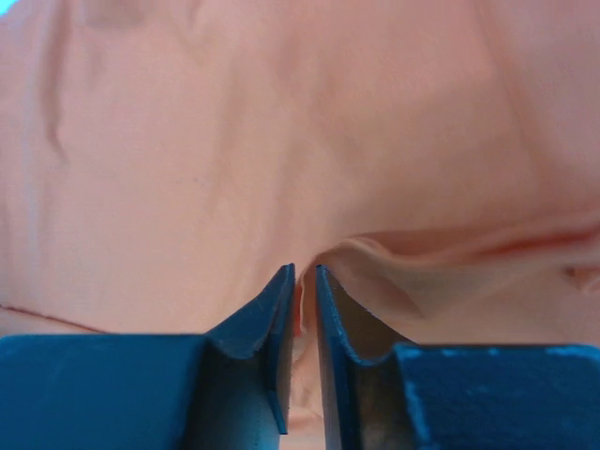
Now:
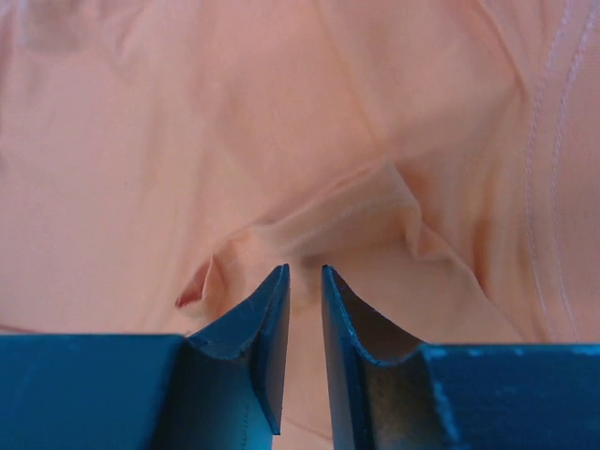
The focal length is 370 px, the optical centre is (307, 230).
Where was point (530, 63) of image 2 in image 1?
out of view
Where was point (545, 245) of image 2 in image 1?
out of view
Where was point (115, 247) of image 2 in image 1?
[181, 250]
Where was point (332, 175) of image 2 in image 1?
[460, 177]
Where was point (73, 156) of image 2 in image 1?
[136, 147]
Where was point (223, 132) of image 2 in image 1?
[316, 120]
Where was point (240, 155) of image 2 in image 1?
[337, 148]
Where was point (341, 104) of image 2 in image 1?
[482, 84]
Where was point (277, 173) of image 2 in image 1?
[385, 173]
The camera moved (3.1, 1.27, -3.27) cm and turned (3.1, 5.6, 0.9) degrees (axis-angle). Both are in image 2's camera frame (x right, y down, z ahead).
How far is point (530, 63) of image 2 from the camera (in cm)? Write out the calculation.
Match in image 1: out of view, so can't triangulate
Estimated depth ≈ 13.6 cm
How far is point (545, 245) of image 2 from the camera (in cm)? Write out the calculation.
Match in image 1: out of view, so can't triangulate
Estimated depth ≈ 15.0 cm
